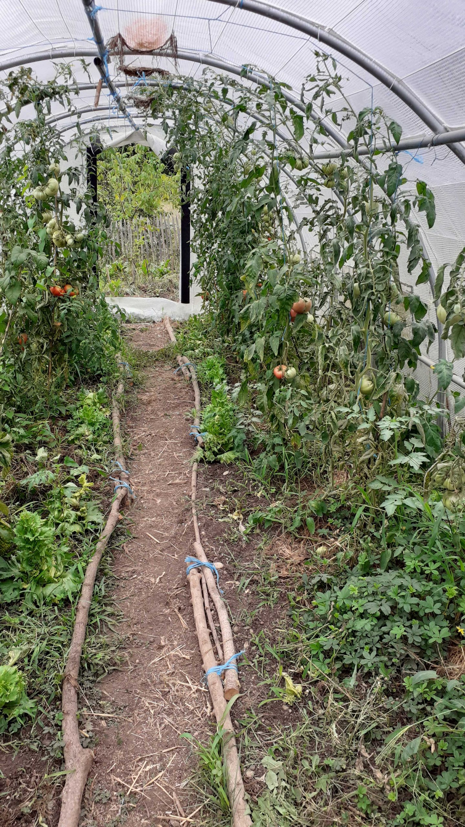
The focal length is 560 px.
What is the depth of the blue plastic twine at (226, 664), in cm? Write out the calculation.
Endpoints: (204, 676), (243, 654)
Actual size: about 15.9 cm
Size in the image = sqrt((243 - 204)^2 + (676 - 654)^2) = 45 px
Depth = focal length * actual size / size in the image = 560 * 15.9 / 45 = 197.9 cm
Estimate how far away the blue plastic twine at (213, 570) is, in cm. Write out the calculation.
Endpoints: (185, 557), (223, 593)
Actual size: about 23.4 cm
Size in the image = sqrt((223 - 185)^2 + (593 - 557)^2) = 52 px
Depth = focal length * actual size / size in the image = 560 * 23.4 / 52 = 252.0 cm
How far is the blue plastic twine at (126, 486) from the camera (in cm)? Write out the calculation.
Endpoints: (115, 487), (133, 492)
Actual size: about 10.6 cm
Size in the image = sqrt((133 - 115)^2 + (492 - 487)^2) = 19 px
Depth = focal length * actual size / size in the image = 560 * 10.6 / 19 = 312.4 cm
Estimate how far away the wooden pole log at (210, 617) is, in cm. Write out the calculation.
Endpoints: (201, 575), (221, 660)
Actual size: about 34.6 cm
Size in the image = sqrt((221 - 201)^2 + (660 - 575)^2) = 87 px
Depth = focal length * actual size / size in the image = 560 * 34.6 / 87 = 222.7 cm
